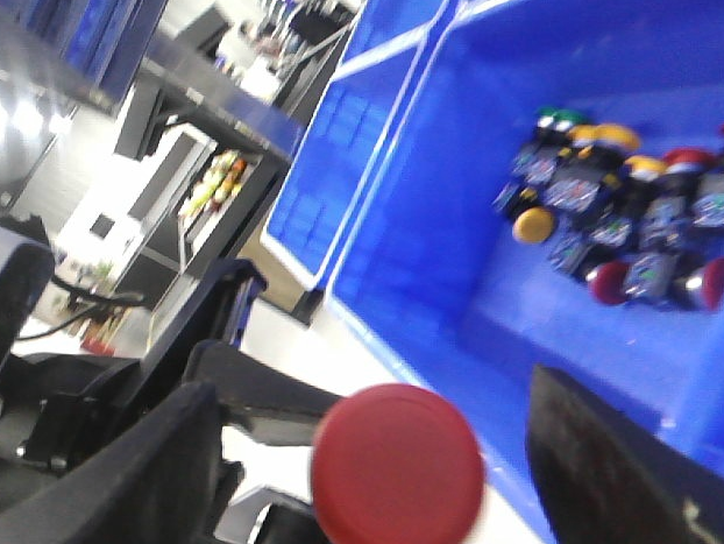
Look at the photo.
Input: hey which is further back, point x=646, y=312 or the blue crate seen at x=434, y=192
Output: blue crate seen at x=434, y=192
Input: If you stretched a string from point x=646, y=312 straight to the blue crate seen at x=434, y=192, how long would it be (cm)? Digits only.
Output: 24.4
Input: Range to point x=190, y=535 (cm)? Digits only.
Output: 10.0
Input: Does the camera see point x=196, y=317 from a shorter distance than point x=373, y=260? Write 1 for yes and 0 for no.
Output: 1
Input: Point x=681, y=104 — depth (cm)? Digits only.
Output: 47.8
